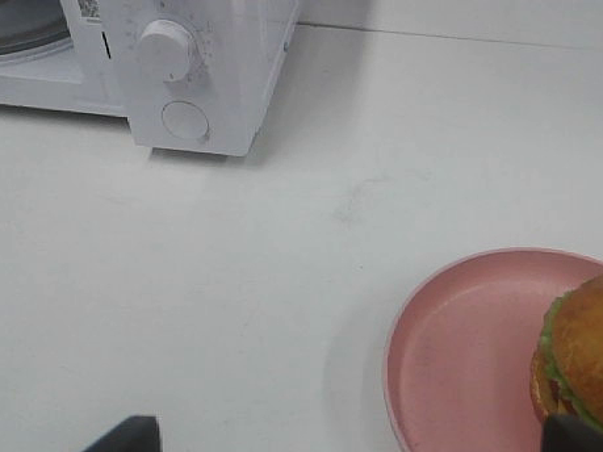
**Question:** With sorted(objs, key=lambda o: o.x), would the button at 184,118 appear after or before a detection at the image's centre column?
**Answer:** before

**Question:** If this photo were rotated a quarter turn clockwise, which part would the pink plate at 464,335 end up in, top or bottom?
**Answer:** bottom

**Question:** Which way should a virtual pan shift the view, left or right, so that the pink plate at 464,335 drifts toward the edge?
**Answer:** left

